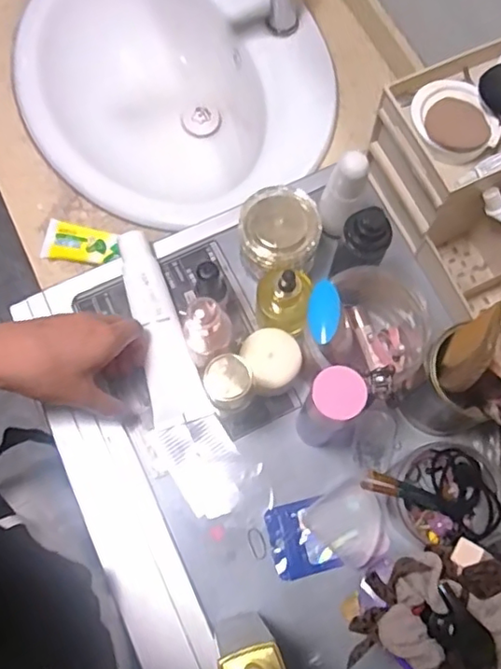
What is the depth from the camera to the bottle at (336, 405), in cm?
45.1
